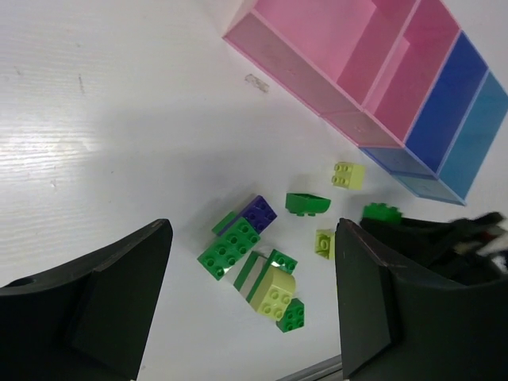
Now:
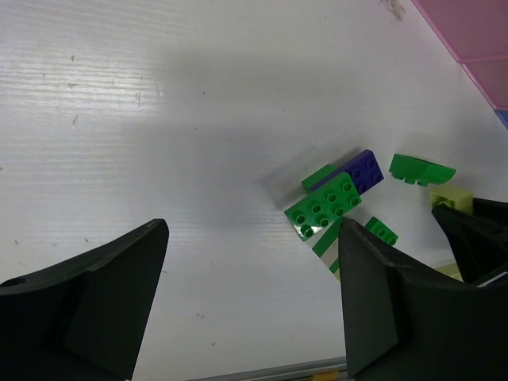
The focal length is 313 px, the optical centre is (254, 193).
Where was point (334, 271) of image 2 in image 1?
[249, 301]
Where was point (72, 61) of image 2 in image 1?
out of view
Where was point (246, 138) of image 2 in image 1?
[156, 202]
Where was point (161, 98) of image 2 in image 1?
[74, 181]
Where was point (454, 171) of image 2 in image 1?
[329, 201]
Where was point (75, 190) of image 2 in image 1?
[0, 274]
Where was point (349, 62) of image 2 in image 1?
[232, 129]
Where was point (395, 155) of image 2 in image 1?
[287, 194]
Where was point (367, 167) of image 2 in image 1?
[261, 210]
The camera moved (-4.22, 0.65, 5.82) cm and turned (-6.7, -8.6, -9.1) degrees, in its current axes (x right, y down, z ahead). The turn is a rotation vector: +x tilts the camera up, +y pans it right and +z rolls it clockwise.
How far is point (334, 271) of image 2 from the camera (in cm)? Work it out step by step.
Same point in image 1: (249, 301)
Lens distortion: small
Without the rotation = (249, 301) rotated by (6.7, 8.6, 9.1) degrees = (282, 264)
Shift in x = 282 − 334 = -52 px
Pixels from centre = 282 − 254 = 28 px
Depth = (focal length × move right − pixels from centre × move ahead) ÷ shift = (313 × (-4.22) − 28 × 5.82) ÷ (-52) = (-1320.86 − 162.96) ÷ (-52) = -1483.82 ÷ (-52) = 28.5 cm
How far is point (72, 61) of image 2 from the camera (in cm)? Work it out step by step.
Same point in image 1: out of view, so can't triangulate
Estimated depth ≈ 22.0 cm
